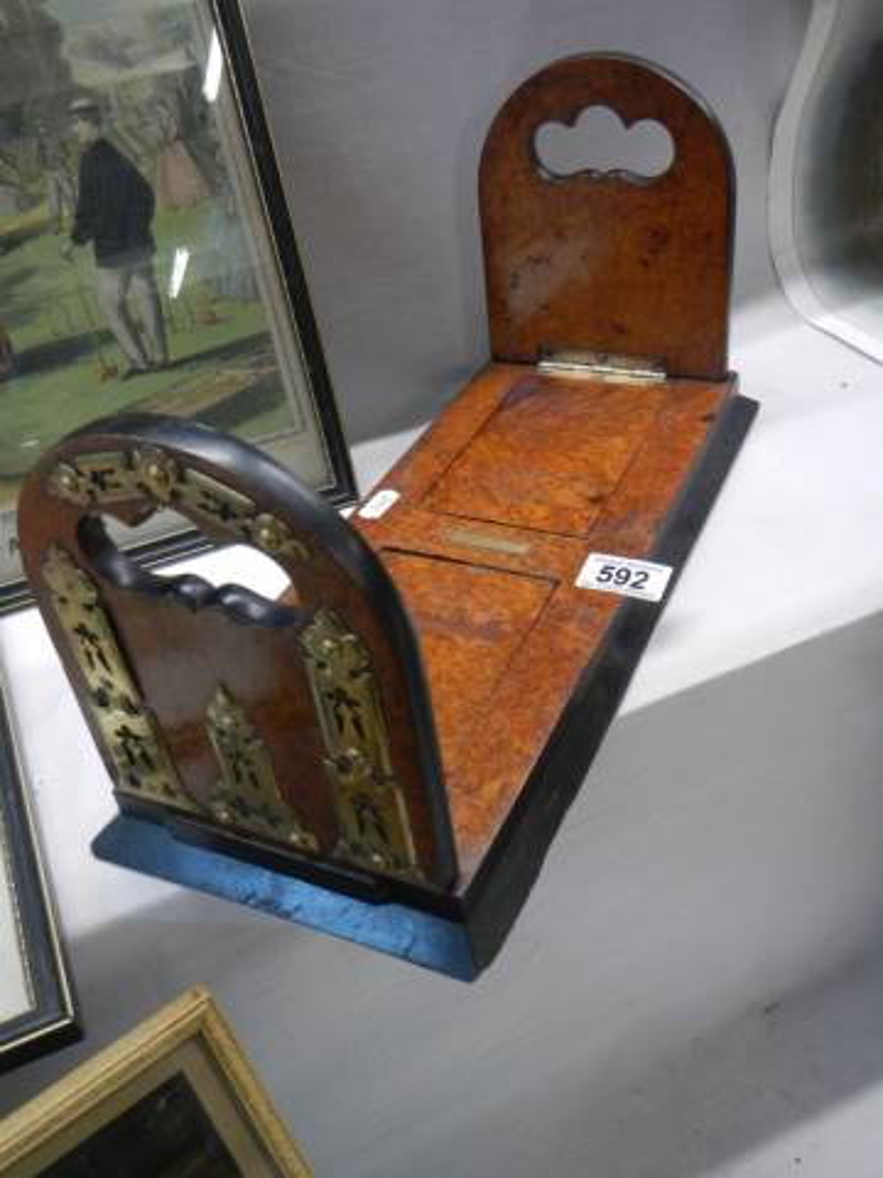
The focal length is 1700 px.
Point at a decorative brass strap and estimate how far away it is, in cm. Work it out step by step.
Position in the image: (111, 688)
Endpoints: (50, 548), (163, 803)
Apparent size = √((163 − 50)² + (803 − 548)²) = 279 px
Physical size ≈ 8.9 cm
Distance = focal length × physical size / apparent size = 1700 × 8.9 / 279 = 54.2 cm
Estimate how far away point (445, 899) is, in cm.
53.0
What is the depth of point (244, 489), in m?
0.46
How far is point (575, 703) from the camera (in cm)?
59.0
